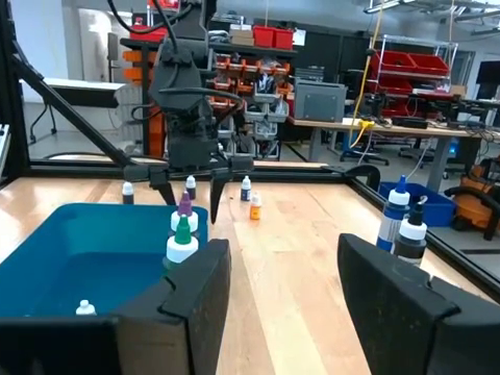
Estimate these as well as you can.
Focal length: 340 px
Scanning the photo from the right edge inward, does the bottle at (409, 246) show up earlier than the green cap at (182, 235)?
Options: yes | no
yes
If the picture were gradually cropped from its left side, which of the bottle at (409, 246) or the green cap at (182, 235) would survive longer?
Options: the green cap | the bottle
the bottle
